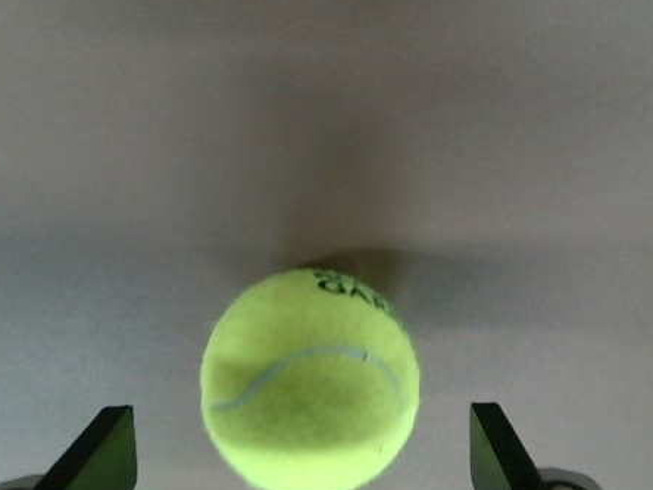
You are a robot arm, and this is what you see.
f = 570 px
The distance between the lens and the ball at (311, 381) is 148 mm.
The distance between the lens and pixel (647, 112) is 147 mm.
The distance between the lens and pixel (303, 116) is 162 mm.
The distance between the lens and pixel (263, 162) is 173 mm.
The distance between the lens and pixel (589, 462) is 230 mm.
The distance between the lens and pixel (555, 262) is 178 mm.
